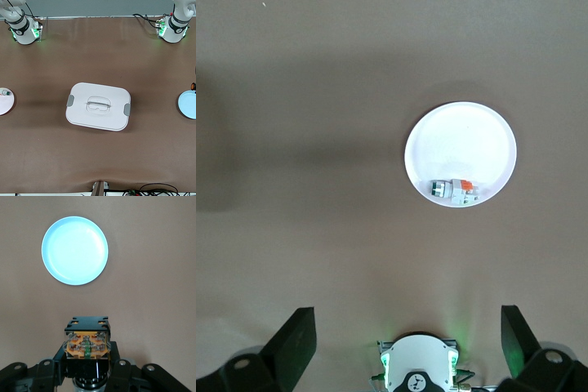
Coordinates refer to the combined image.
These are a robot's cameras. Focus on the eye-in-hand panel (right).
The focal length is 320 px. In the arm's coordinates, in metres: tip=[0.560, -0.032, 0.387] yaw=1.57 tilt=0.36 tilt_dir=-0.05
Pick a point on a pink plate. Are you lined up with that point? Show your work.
Pink plate: pixel (460, 143)
Going straight down, the gripper lands at: (423, 125)
Gap right in the picture ≈ 0.061 m
Gap up in the picture ≈ -0.033 m
Picture right, in the arm's axes = (cos(yaw), sin(yaw)) = (cos(1.57), sin(1.57)) = (0.001, 1.000)
Picture up, in the arm's axes = (-sin(yaw), cos(yaw)) = (-1.000, 0.001)
Move = gap right * picture right + gap up * picture up = 0.061 * (0.001, 1.000) + (-0.033) * (-1.000, 0.001) = (0.033, 0.061) m
Target = tip + move = (0.560, -0.032) + (0.033, 0.061) = (0.593, 0.029) m
Distance to move = sqrt(0.033^2 + 0.061^2) = 0.069 m
Lined up (within 0.02 m)? 0.069 >= 0.02, so no
